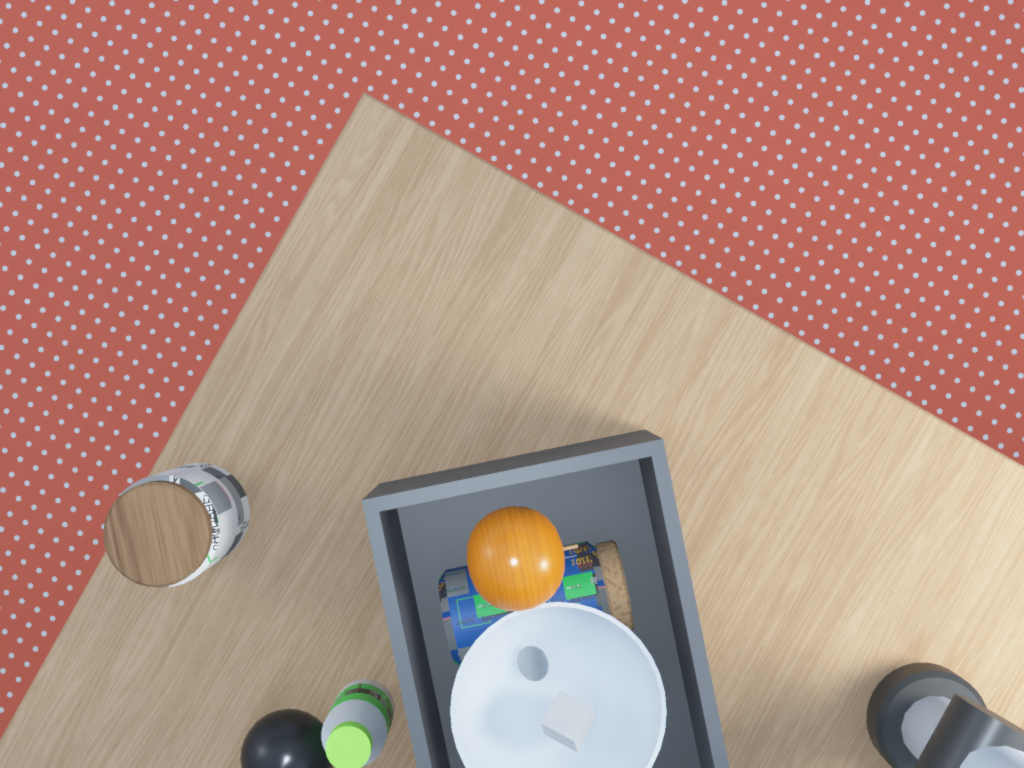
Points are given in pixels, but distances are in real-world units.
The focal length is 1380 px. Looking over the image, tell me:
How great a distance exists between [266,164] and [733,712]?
1.104 metres

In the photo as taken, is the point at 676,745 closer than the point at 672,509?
No

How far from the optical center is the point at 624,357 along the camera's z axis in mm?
1014

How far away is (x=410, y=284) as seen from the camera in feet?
3.324

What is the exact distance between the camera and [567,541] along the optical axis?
1.014m

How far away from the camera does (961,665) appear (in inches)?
40.11

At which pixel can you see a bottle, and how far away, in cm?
(358,724), 92.3 cm

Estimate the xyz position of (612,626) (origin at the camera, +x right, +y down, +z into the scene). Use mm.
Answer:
(67, 163, 925)

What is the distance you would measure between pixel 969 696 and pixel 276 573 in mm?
508

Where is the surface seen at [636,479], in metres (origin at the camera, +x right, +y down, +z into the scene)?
(0.092, 0.070, 1.013)

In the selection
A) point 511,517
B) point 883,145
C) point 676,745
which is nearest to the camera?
point 511,517

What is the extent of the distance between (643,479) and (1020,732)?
302mm

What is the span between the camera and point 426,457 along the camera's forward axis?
1016 mm

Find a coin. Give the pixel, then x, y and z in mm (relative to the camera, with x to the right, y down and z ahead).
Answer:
(533, 663), at (15, 191, 941)

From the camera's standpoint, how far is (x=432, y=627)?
1015 millimetres

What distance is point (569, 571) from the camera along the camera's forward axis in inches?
37.41

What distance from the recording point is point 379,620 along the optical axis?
3.339 ft

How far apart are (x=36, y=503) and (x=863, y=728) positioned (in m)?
1.233

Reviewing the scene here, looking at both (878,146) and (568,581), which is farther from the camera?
(878,146)
